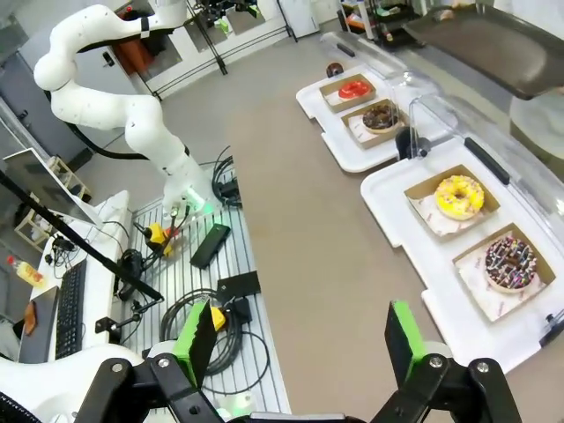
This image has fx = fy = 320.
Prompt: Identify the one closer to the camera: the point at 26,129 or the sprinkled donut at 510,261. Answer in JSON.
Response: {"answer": "sprinkled donut at 510,261"}

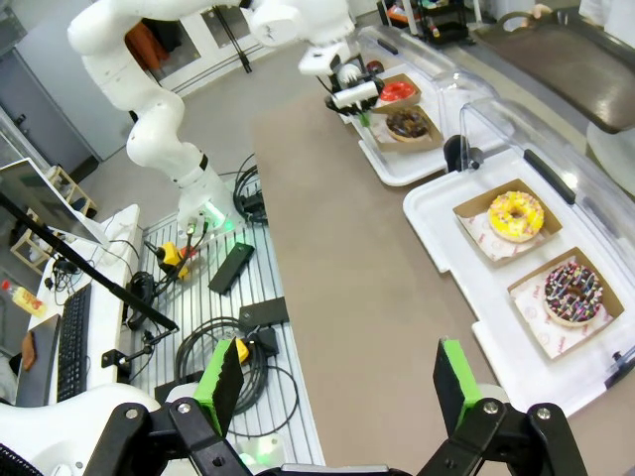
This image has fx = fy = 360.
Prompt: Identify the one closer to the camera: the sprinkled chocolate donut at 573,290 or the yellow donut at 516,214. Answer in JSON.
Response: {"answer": "sprinkled chocolate donut"}

